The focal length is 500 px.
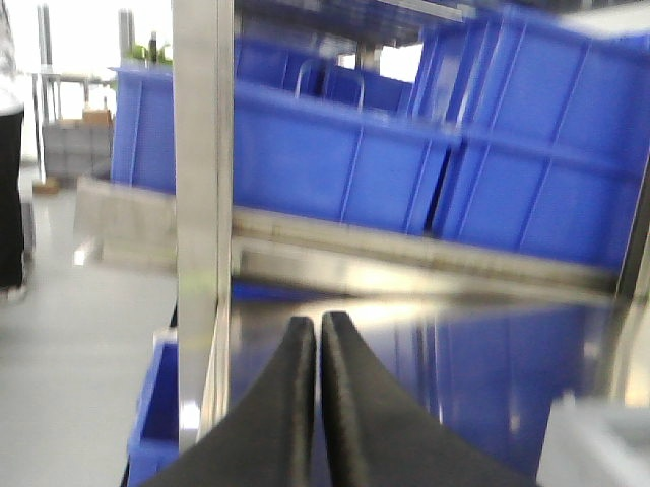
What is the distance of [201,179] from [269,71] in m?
0.775

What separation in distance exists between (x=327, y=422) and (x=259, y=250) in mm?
542

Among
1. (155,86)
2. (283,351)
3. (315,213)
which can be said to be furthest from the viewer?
(315,213)

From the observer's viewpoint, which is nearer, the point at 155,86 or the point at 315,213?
the point at 155,86

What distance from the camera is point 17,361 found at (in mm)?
1747

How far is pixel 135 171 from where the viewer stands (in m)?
0.667

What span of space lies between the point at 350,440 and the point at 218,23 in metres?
0.548

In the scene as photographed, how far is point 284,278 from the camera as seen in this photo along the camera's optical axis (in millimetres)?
643

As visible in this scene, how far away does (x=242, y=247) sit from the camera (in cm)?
62.3

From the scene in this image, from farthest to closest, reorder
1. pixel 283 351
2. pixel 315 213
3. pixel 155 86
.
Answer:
pixel 315 213 → pixel 155 86 → pixel 283 351

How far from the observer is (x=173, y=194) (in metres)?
0.673

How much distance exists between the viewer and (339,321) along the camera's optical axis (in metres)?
0.116

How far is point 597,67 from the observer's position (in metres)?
0.704

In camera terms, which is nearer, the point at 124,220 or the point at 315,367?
the point at 315,367

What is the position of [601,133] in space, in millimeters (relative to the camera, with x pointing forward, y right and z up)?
(729, 414, 126)

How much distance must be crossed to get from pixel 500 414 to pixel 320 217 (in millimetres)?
356

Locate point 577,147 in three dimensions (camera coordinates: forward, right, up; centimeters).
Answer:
(73.2, 38.0, 10.6)

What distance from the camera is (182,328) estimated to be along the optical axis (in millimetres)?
621

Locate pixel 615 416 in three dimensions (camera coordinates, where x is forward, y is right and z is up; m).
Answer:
(0.317, 0.189, -0.123)

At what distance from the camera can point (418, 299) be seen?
661 mm

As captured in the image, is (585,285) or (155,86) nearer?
(155,86)

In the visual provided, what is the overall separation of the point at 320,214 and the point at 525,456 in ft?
1.318

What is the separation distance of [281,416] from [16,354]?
80.95 inches
